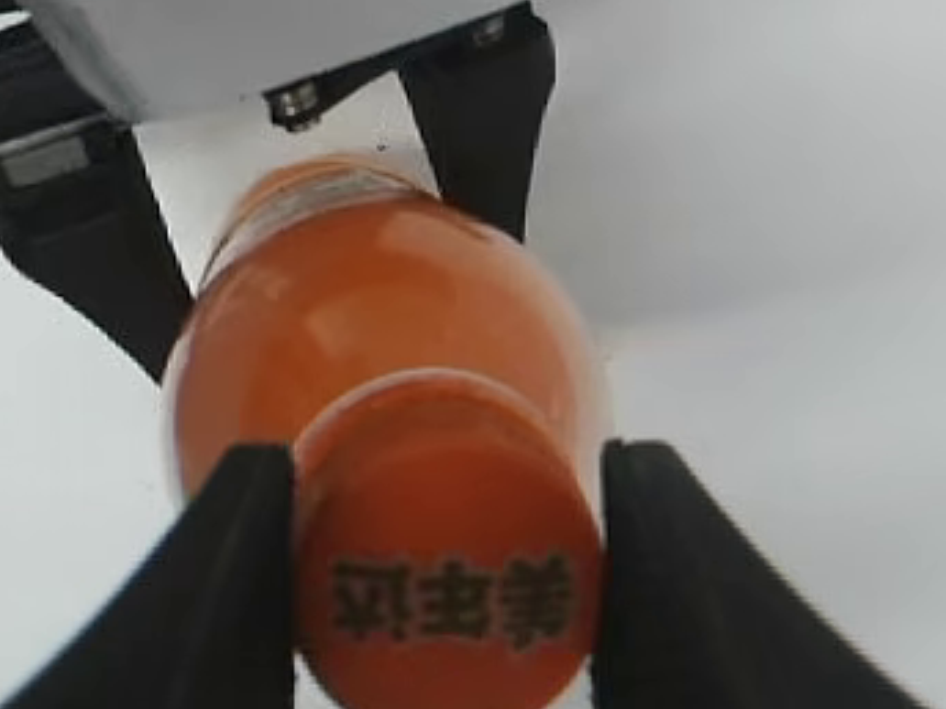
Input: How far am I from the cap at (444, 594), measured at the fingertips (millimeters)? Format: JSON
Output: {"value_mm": 4}
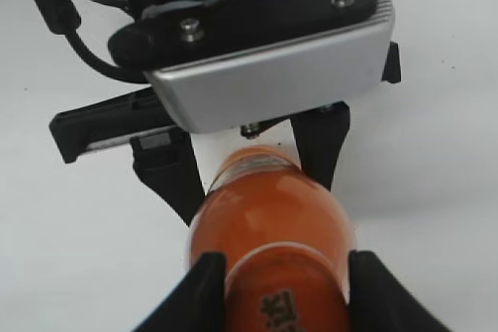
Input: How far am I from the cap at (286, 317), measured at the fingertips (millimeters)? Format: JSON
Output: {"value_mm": 14}
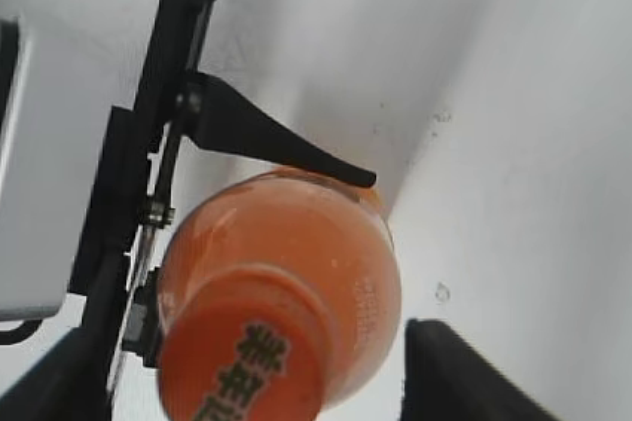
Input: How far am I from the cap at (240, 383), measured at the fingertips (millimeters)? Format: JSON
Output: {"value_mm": 3}
